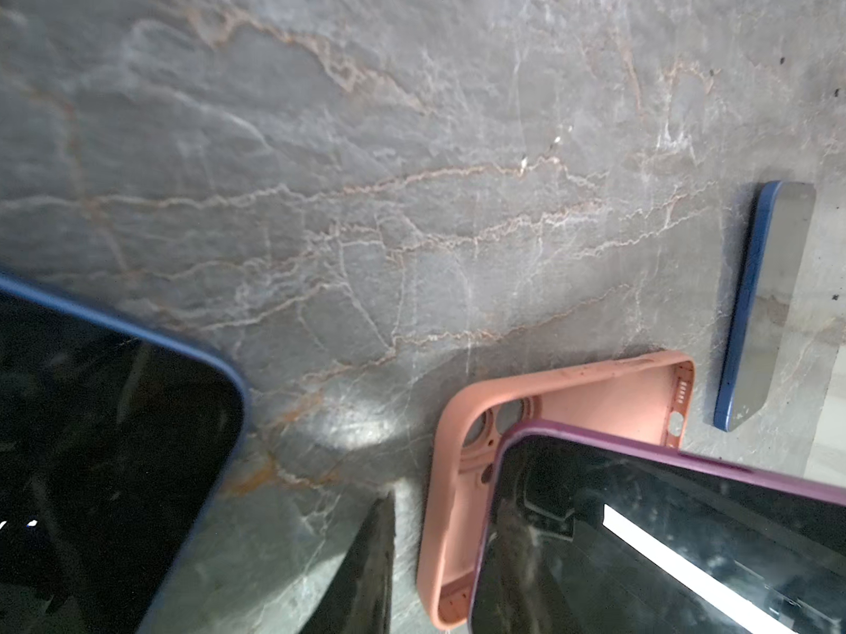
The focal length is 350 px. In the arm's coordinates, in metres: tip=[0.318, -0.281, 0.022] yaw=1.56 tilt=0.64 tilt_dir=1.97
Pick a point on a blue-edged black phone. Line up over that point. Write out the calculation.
Blue-edged black phone: at (785, 203)
Spot straight below the gripper: (426, 498)
Error right in the picture ≈ 0.231 m
Error up in the picture ≈ 0.083 m
Picture right, in the arm's axes = (cos(yaw), sin(yaw)) = (cos(1.56), sin(1.56)) = (0.011, 1.000)
Picture up, in the arm's axes = (-sin(yaw), cos(yaw)) = (-1.000, 0.011)
Move = error right × picture right + error up × picture up = 0.231 × (0.011, 1.000) + 0.083 × (-1.000, 0.011) = (-0.080, 0.232) m
New position = tip + move = (0.318, -0.281) + (-0.080, 0.232) = (0.238, -0.049) m
Length of the move = √((-0.080)² + 0.232²) = 0.245 m
Lined up before moving (within 0.02 m)? 0.245 ≥ 0.02, so no
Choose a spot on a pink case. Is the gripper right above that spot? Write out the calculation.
Pink case: at (623, 397)
Spot straight below the gripper: (426, 498)
Error right in the picture ≈ 0.101 m
Error up in the picture ≈ 0.002 m
Picture right, in the arm's axes = (cos(yaw), sin(yaw)) = (cos(1.56), sin(1.56)) = (0.011, 1.000)
Picture up, in the arm's axes = (-sin(yaw), cos(yaw)) = (-1.000, 0.011)
Move = error right × picture right + error up × picture up = 0.101 × (0.011, 1.000) + 0.002 × (-1.000, 0.011) = (-0.001, 0.101) m
New position = tip + move = (0.318, -0.281) + (-0.001, 0.101) = (0.317, -0.180) m
Length of the move = √((-0.001)² + 0.101²) = 0.101 m
Lined up (within 0.02 m)? 0.101 ≥ 0.02, so no
